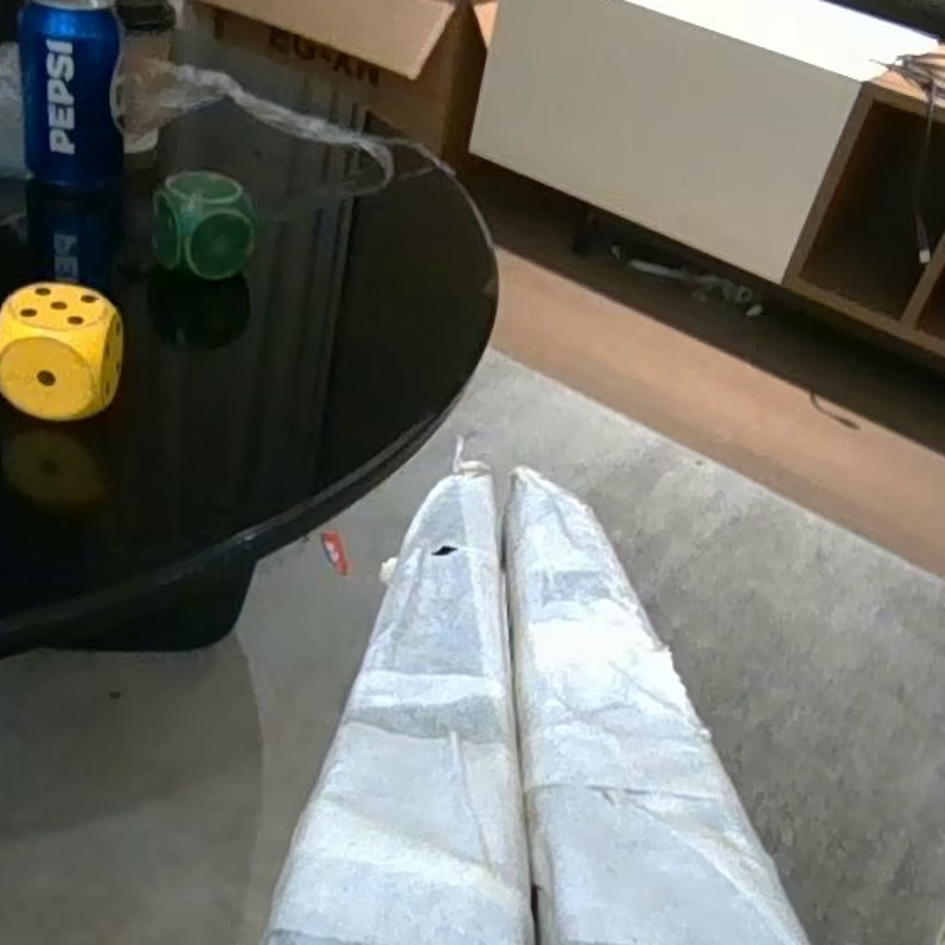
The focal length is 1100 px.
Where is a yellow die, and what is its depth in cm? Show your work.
Location: (56, 351)
Edges: (58, 282), (58, 421)
Size in the image = 421 − 282 = 139 px
True size ≈ 6.6 cm
Depth = focal length × true size ÷ size in the image = 1100 × 6.6 ÷ 139 = 52.2 cm
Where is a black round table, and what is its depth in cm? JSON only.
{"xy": [256, 443], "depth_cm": 53.0}
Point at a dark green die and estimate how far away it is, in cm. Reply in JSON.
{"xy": [204, 223], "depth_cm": 63.0}
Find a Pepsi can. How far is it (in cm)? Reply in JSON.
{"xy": [71, 83], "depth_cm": 67.8}
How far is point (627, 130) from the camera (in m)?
1.674
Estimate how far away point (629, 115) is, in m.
1.662
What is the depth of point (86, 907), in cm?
81.4
